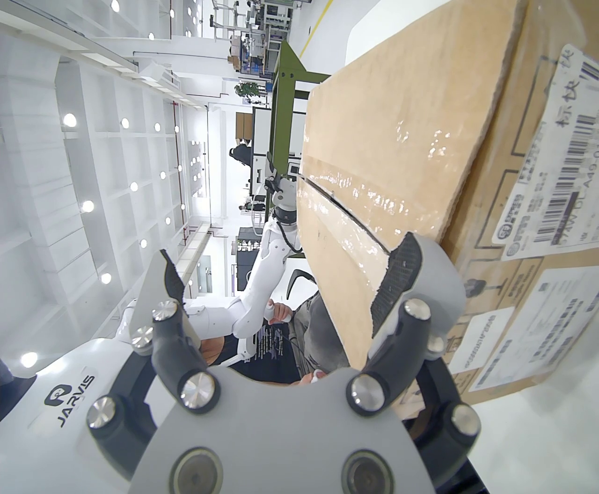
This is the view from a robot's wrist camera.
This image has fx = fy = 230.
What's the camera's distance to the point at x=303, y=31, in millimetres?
3609 millimetres
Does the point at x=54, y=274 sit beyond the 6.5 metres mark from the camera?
nope
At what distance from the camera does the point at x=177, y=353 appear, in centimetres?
6.5 centimetres
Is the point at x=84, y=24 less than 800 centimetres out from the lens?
yep
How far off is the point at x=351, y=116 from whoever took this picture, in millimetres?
176 millimetres
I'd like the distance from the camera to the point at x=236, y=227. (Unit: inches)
257.3 inches
